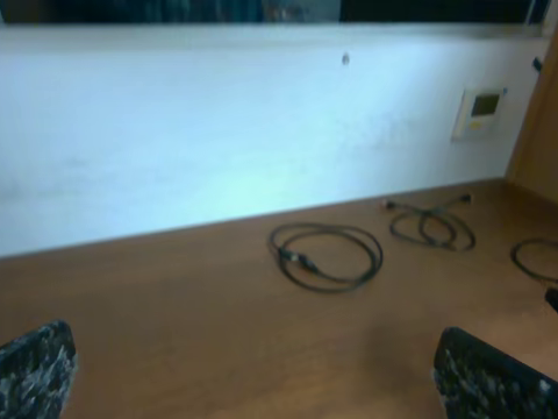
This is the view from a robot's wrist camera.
<question>Can you tell how far the point at (5, 203) is from the camera?</question>
<answer>0.639 metres.</answer>
<question>Can you tell if the point at (228, 346) is more than 0.3 metres away from the camera? True or false?</question>
<answer>True.</answer>
<question>For the log: distance between the point at (539, 111) and the point at (5, 203)?</question>
<answer>1.231 metres.</answer>
<question>Along the camera's depth axis, how much farther is the point at (521, 355) than the point at (179, 384)?</question>
<answer>0.077 metres.</answer>
<question>From the camera, how far is the point at (64, 56)?</question>
<answer>0.573 metres.</answer>
<question>Depth of the point at (372, 366) from the viewer?</question>
<answer>0.526 metres.</answer>
<question>From the camera's point of view, is the point at (539, 111) more than 0.49 metres away? True or false?</question>
<answer>True.</answer>
